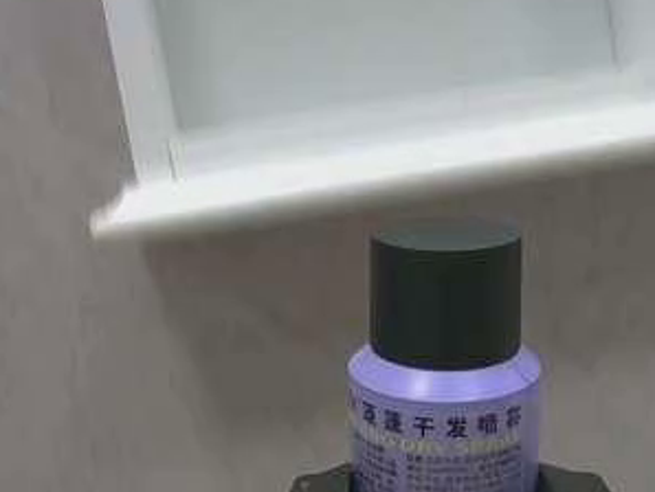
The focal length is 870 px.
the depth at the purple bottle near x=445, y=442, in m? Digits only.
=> 0.190
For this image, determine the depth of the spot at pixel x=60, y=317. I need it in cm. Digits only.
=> 51.1
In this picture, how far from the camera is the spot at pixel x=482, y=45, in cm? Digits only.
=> 51.6
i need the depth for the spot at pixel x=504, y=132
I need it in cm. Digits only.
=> 41.2
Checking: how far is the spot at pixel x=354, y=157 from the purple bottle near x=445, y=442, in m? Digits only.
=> 0.235
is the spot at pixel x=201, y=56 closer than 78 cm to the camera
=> Yes
